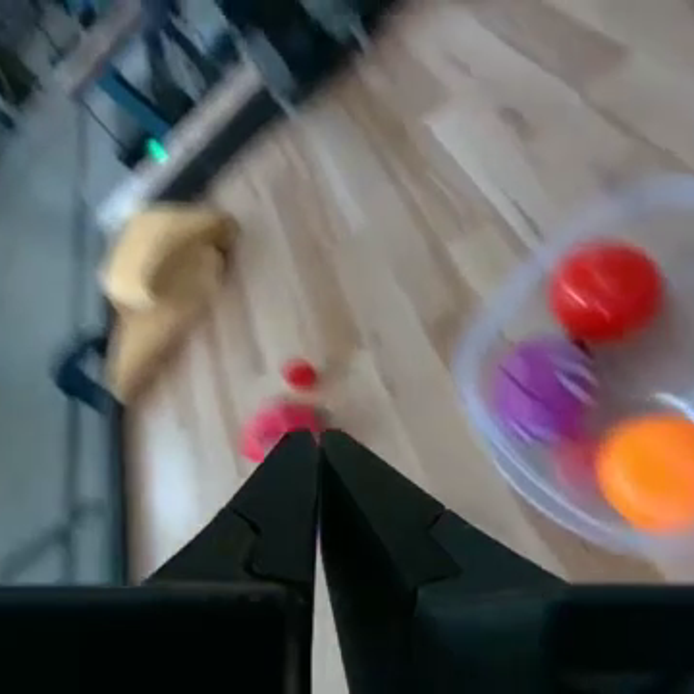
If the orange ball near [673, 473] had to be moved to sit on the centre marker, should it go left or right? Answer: Left.
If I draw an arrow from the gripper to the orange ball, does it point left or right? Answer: Right.
